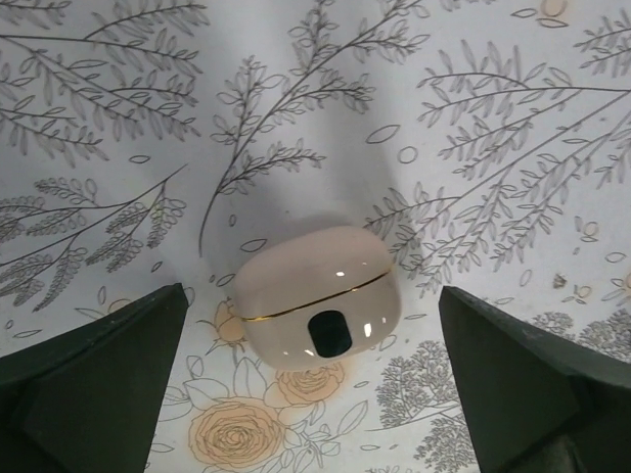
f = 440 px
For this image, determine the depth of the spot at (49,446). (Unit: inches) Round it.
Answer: Maybe 3 inches.
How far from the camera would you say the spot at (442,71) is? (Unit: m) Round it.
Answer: It's 0.14 metres away.
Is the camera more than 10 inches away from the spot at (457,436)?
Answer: No
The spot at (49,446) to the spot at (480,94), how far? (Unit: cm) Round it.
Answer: Best guess: 14 centimetres.
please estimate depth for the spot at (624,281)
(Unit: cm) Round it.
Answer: Depth: 18 centimetres.
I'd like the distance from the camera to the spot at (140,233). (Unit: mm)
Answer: Estimated at 141 millimetres.
